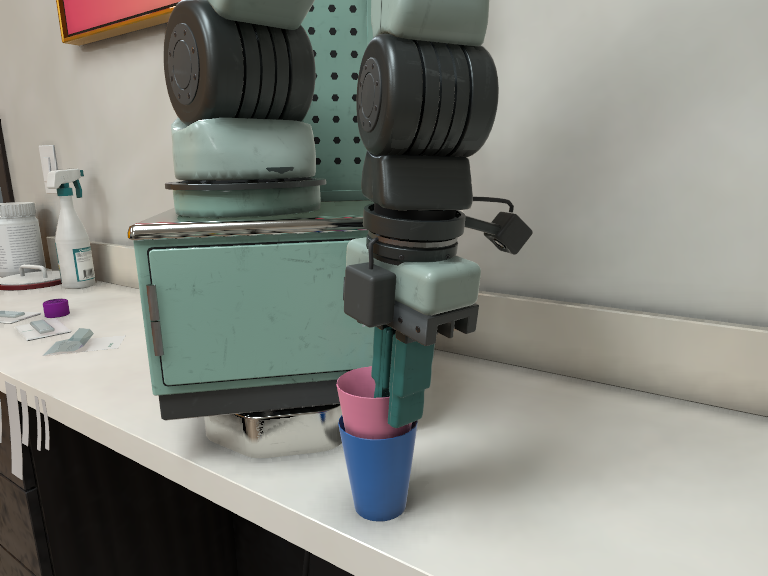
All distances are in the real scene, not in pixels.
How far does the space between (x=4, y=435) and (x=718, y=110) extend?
1125mm

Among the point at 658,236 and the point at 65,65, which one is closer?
the point at 658,236

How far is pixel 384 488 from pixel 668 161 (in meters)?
0.49

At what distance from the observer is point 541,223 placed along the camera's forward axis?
724 mm

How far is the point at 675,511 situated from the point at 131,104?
4.081ft

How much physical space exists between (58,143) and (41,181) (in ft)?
0.53

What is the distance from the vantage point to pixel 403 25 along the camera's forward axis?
0.31 metres

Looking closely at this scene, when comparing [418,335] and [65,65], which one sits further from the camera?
[65,65]

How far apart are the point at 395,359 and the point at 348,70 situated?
41.5 cm

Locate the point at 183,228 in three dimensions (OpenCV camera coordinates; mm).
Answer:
(-176, -52, 472)

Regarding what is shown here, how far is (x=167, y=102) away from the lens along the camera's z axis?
1.12 m

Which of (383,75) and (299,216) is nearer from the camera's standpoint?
(383,75)

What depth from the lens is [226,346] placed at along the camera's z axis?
1.644 ft

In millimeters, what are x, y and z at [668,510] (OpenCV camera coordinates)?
(238, 186, 450)

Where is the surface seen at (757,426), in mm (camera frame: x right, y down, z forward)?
(406, 151, 586)

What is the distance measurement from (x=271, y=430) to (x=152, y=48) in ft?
3.07

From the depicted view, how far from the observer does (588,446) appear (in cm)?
55.2

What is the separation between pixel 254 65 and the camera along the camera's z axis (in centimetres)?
49.1

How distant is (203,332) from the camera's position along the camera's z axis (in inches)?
19.46

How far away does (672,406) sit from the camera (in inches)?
25.05

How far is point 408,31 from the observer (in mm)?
309

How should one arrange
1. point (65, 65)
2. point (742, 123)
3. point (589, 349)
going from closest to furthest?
point (742, 123) < point (589, 349) < point (65, 65)

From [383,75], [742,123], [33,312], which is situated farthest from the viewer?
[33,312]
